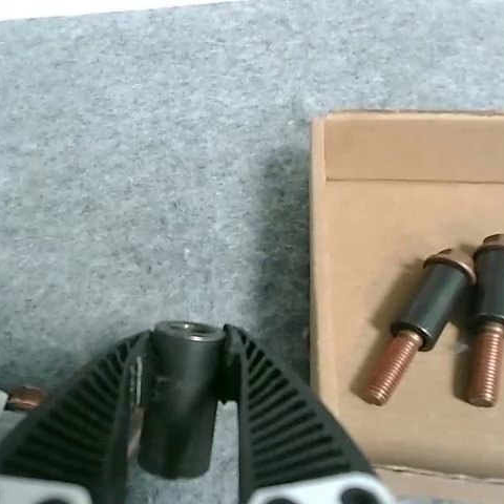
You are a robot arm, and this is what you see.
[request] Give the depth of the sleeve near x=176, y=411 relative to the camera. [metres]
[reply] 0.118 metres
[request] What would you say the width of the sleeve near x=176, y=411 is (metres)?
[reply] 0.017 metres
